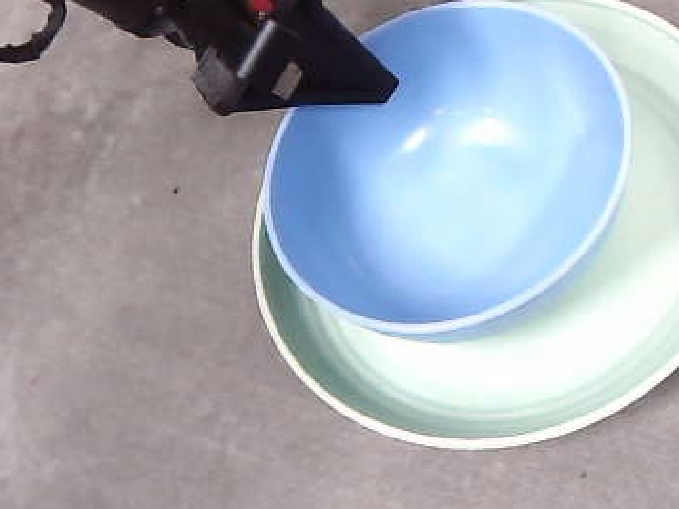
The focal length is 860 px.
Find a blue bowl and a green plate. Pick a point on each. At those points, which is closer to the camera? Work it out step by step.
Blue bowl: pixel (428, 210), depth: about 36.2 cm
Green plate: pixel (529, 382), depth: about 32.3 cm
Comparison: 32.3 < 36.2
Answer: green plate
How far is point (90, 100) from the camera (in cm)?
44.8
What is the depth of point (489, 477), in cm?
32.0
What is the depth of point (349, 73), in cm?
32.3
